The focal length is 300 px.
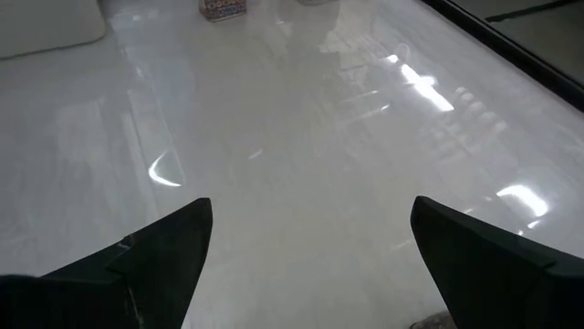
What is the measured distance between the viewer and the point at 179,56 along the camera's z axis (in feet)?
1.273

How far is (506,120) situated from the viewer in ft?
1.169

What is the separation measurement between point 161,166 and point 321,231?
0.540 ft

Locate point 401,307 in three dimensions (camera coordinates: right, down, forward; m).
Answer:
(0.086, 0.111, 0.227)

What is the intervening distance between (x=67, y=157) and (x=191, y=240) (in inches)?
10.83

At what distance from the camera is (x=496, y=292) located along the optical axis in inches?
2.74

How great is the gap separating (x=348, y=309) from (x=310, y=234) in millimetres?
65

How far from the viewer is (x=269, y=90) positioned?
1.184 ft

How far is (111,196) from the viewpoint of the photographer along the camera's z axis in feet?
0.871

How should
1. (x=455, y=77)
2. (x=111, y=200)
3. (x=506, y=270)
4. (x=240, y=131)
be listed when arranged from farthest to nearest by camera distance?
(x=455, y=77) → (x=240, y=131) → (x=111, y=200) → (x=506, y=270)

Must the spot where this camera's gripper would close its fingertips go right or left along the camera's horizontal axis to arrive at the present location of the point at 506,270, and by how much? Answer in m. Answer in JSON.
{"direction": "right", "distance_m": 0.039}

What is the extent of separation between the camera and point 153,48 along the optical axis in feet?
1.291

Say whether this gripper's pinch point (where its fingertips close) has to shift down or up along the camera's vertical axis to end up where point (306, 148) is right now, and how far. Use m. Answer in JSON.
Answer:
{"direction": "up", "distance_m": 0.033}

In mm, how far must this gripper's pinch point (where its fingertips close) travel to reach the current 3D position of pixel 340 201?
173

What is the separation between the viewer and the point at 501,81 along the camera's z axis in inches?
15.76

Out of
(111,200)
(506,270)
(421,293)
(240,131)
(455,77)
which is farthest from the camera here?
(455,77)

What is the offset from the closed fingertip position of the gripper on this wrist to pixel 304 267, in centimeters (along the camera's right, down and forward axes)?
(0.1, 6.6, 13.1)

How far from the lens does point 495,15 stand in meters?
0.495

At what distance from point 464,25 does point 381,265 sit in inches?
17.03

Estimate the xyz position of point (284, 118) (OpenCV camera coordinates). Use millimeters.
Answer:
(-6, -49, 334)

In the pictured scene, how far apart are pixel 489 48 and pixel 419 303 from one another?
409 millimetres

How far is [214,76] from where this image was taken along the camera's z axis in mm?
369

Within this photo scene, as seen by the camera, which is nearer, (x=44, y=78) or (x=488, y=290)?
(x=488, y=290)

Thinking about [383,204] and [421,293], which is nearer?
[421,293]

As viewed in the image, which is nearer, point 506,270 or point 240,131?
point 506,270

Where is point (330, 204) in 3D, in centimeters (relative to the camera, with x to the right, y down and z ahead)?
(3.8, 3.9, 27.5)

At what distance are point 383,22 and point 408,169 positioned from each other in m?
0.286
